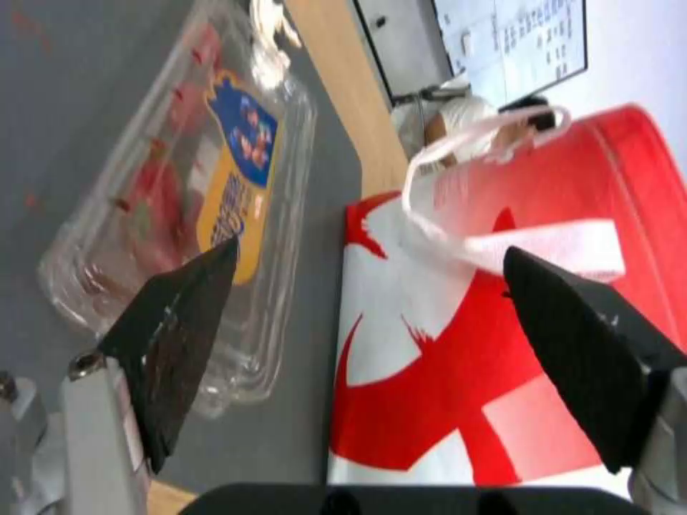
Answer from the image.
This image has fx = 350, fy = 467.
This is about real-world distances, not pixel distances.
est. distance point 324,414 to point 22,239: 0.242 m
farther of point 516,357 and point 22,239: point 516,357
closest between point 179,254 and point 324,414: point 179,254
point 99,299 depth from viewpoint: 0.170 m
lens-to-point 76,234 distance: 0.165 m
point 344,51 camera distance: 0.597 m
